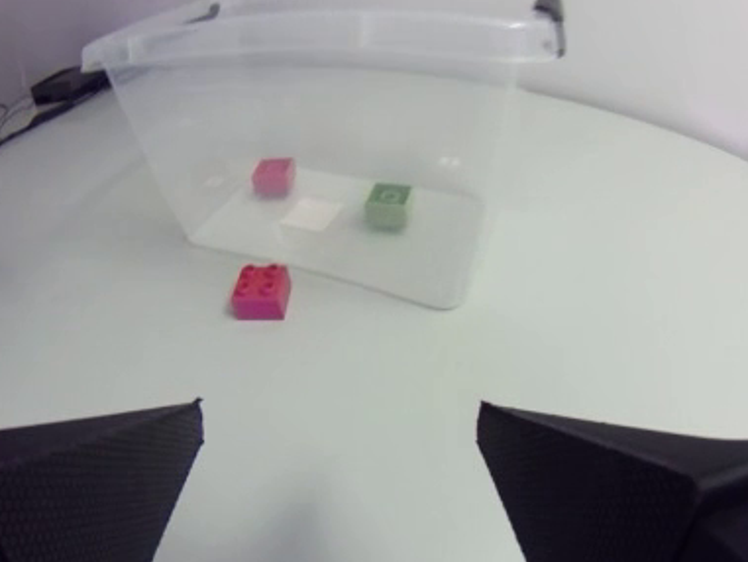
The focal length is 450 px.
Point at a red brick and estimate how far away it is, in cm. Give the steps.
Pixel: (260, 291)
Endpoints: (232, 291), (289, 291)
Size in pixels = 289 - 232 = 57 px
Real size ≈ 3.7 cm
Distance from the camera = focal length × real size / size in pixels = 450 × 3.7 / 57 = 29.2 cm
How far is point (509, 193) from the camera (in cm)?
36.9
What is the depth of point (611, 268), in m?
0.294
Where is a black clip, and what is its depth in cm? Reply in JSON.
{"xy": [548, 4], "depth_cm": 16.7}
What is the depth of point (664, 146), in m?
0.437
